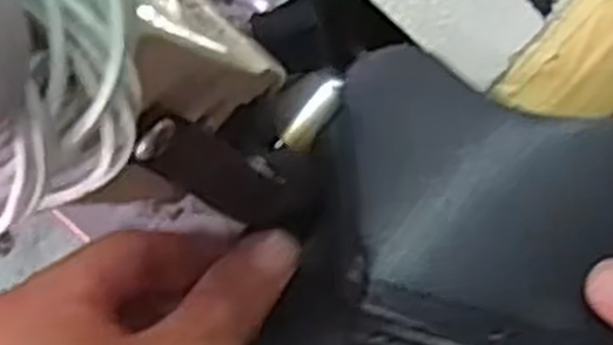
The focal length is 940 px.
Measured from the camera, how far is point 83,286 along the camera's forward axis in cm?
25.9

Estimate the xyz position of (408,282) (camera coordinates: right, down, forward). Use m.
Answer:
(0.030, 0.032, 0.272)

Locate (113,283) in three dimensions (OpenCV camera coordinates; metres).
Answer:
(-0.053, 0.031, 0.268)

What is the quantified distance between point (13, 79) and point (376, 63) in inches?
7.07

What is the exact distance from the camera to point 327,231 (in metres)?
0.288

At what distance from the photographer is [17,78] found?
127mm

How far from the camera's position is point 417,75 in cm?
29.2

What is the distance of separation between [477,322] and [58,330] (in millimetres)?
114

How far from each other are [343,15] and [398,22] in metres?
0.019

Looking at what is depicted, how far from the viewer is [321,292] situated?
0.281 m

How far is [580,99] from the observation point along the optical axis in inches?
11.36

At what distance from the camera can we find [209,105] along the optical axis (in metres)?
0.216

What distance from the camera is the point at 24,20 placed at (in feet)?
0.408

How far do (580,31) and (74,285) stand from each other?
6.54 inches

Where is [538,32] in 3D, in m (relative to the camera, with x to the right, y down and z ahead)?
(0.072, -0.044, 0.288)

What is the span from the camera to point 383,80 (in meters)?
0.293

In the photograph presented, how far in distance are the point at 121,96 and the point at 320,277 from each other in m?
0.154
